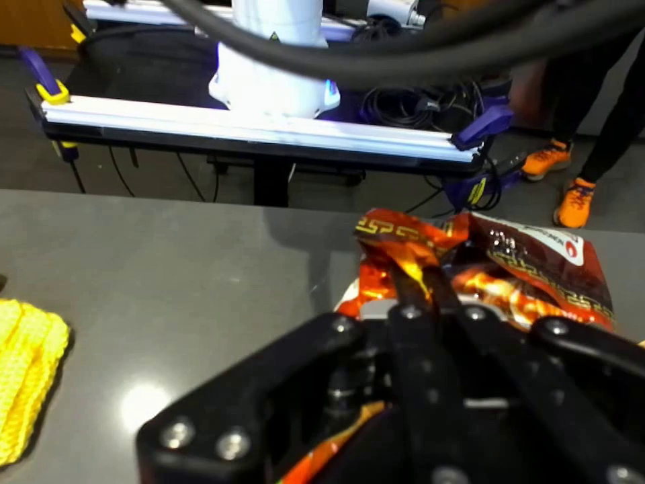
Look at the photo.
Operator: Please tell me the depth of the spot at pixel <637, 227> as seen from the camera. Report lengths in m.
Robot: 1.955 m, roughly.
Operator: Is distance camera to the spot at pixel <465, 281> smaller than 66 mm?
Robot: No
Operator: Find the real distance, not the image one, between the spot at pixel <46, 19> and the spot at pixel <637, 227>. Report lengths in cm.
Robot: Best guess: 257.5 cm.
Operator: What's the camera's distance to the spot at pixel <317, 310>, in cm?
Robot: 52.7 cm or so.
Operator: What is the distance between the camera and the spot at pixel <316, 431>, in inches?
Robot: I'd estimate 4.5 in.
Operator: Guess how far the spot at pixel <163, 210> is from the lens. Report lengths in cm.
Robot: I'd say 59.0 cm.
